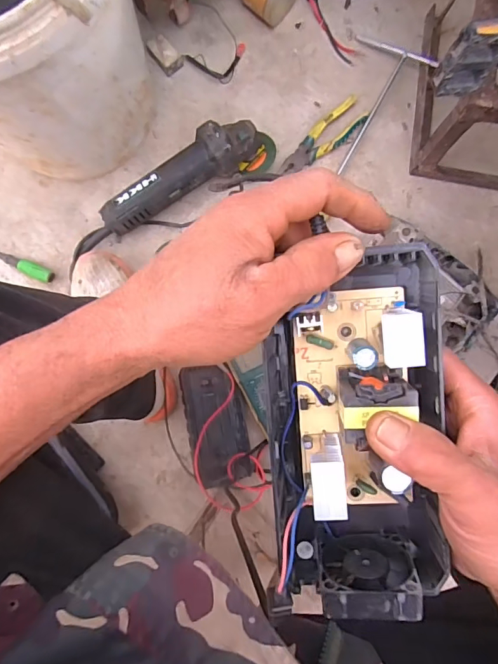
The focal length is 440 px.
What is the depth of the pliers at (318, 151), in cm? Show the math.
Opposite edges: (288, 174), (366, 113)
True size across the view ≈ 16.6 cm
Size in pixels = √((366 - 288)² + (174 - 113)²) = 99 px
Distance = focal length × true size / size in pixels = 440 × 16.6 / 99 = 73.8 cm
